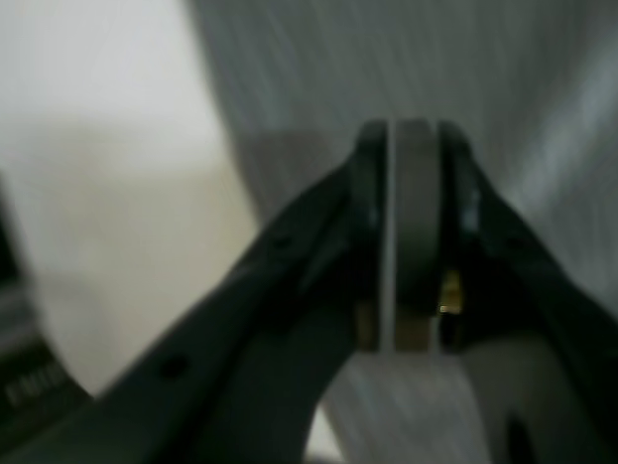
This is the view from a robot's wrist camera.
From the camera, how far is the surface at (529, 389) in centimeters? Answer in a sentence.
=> Relative to the camera, the surface at (529, 389) sits at a depth of 7.0 cm.
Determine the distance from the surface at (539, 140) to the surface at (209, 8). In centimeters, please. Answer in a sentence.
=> From the surface at (539, 140) to the surface at (209, 8) it is 13.8 cm.
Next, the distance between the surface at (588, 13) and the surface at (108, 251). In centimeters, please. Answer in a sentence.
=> The vector from the surface at (588, 13) to the surface at (108, 251) has a length of 26.0 cm.
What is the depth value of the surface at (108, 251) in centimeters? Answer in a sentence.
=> The depth of the surface at (108, 251) is 30.8 cm.
